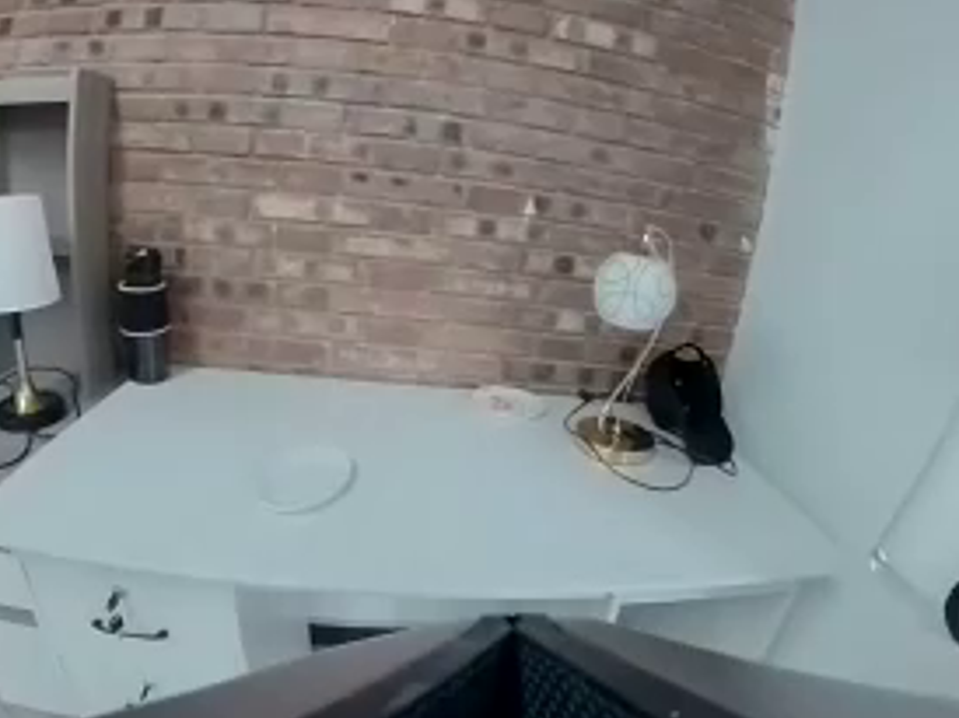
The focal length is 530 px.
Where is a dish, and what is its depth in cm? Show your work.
Pixel: (309, 485)
Opposite edges: (260, 479), (351, 479)
Span in the image = 351 - 260 = 91 px
Actual span: about 12.7 cm
Depth = focal length * actual span / span in the image = 530 * 12.7 / 91 = 74.0 cm
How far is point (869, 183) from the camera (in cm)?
79.8
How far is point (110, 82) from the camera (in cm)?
78.4
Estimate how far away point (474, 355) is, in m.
1.108
